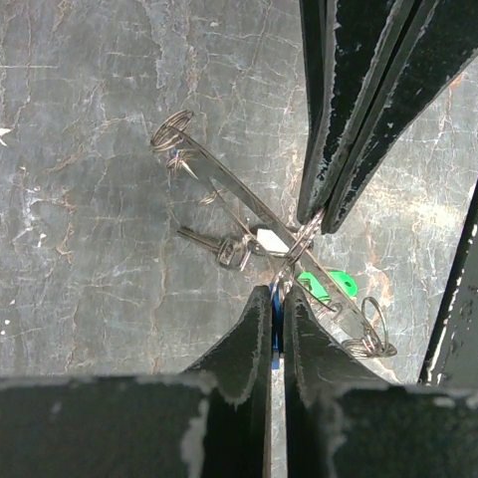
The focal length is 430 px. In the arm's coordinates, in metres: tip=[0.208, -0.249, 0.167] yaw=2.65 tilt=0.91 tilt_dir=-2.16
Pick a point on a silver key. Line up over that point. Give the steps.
Silver key: pixel (232, 253)
Where the gripper would land: (252, 270)
Error right in the picture ≈ -0.014 m
Error up in the picture ≈ 0.012 m
Picture right, in the arm's axes = (cos(yaw), sin(yaw)) = (cos(2.65), sin(2.65)) = (-0.882, 0.472)
Picture up, in the arm's axes = (-sin(yaw), cos(yaw)) = (-0.472, -0.882)
Move = error right × picture right + error up × picture up = -0.014 × (-0.882, 0.472) + 0.012 × (-0.472, -0.882) = (0.007, -0.017) m
New position = tip + move = (0.208, -0.249) + (0.007, -0.017) = (0.215, -0.266) m
Distance to move = √(0.007² + (-0.017)²) = 0.018 m
Already lined up (within 0.02 m)? 0.018 < 0.02, so yes
